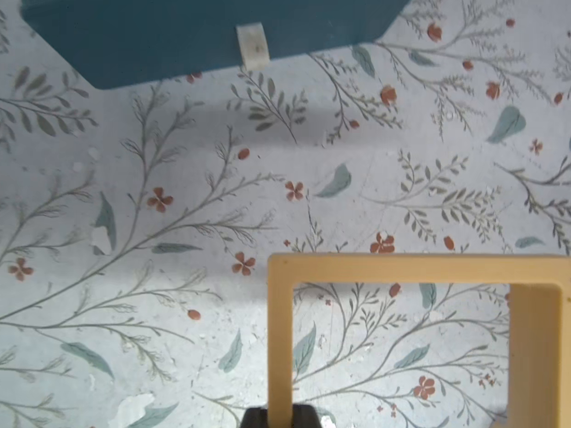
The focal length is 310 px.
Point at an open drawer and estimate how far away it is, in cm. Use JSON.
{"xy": [202, 36], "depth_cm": 16.3}
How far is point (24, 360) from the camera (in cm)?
17.7
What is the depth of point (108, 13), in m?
0.14
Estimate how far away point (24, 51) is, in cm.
17.7
